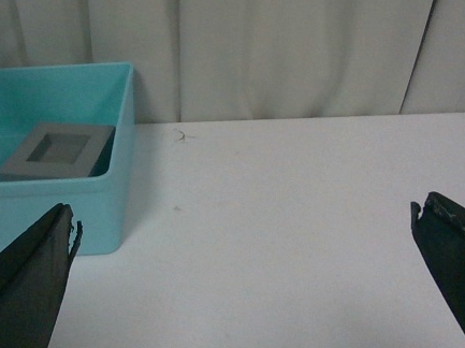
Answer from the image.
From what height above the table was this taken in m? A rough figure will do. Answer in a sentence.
The lens's height over the table is 0.34 meters.
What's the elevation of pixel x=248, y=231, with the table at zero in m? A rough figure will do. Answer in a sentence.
Relative to the table, the height of pixel x=248, y=231 is 0.00 meters.
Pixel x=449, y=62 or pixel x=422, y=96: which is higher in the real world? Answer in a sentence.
The one that's higher is pixel x=449, y=62.
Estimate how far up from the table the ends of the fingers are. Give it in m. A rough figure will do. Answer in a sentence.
The tool tip's height over the table is 0.27 meters.
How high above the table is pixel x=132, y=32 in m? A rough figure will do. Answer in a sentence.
Measured up from the table, pixel x=132, y=32 is at 0.14 meters.
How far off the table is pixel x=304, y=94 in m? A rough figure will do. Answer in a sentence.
Relative to the table, the height of pixel x=304, y=94 is 0.04 meters.
